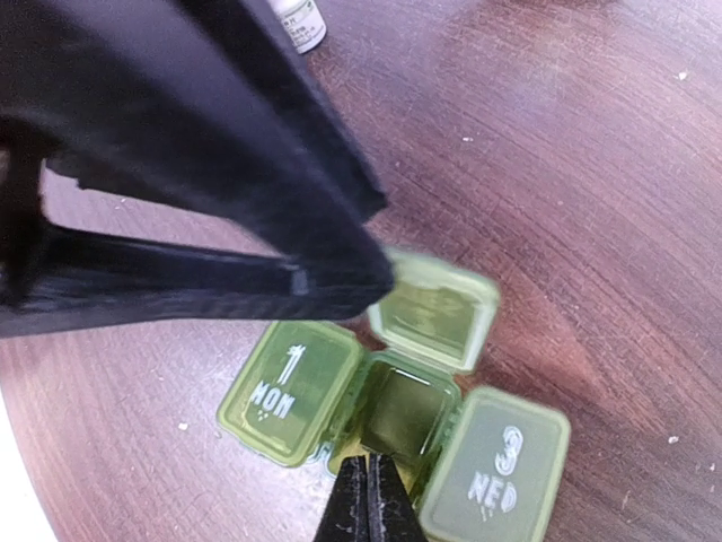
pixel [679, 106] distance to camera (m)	0.11
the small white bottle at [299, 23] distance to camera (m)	0.16
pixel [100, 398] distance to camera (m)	0.15
